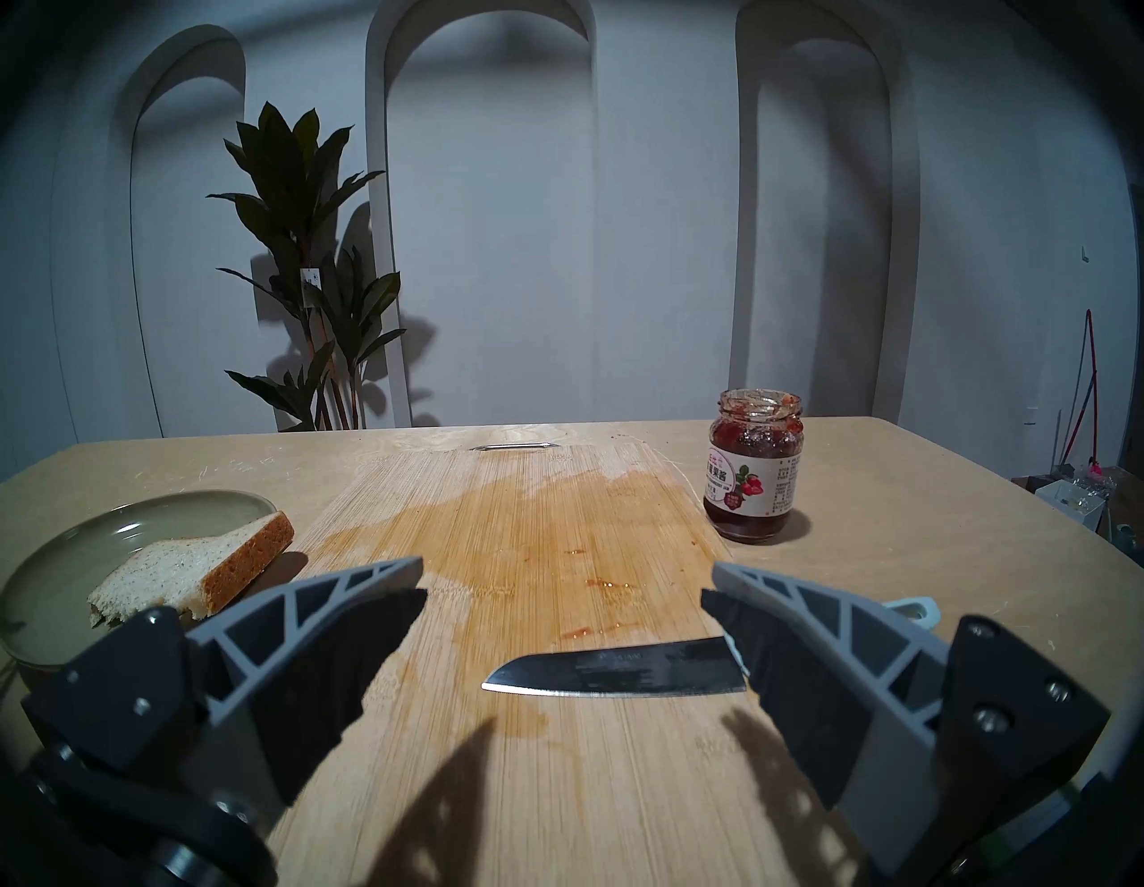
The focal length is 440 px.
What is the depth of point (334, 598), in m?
0.081
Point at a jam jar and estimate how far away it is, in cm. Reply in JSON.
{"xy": [756, 432], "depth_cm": 25.3}
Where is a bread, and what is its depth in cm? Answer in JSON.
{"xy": [196, 577], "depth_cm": 17.3}
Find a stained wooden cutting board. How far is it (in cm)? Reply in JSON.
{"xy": [569, 546], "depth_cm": 24.3}
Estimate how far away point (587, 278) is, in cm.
169.7
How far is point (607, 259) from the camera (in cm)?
150.7
